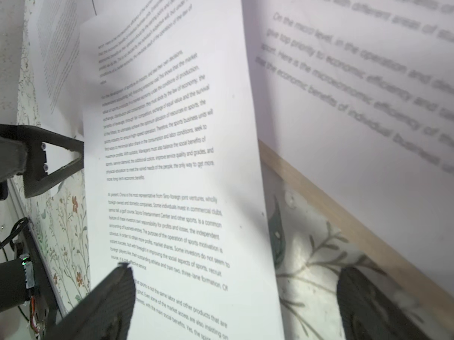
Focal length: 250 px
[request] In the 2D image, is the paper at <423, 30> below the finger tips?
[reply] no
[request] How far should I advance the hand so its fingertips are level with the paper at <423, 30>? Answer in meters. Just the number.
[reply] 0.023
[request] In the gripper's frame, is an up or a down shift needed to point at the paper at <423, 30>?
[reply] up
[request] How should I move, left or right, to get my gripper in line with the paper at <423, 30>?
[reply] right
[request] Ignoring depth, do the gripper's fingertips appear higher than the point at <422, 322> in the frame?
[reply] yes
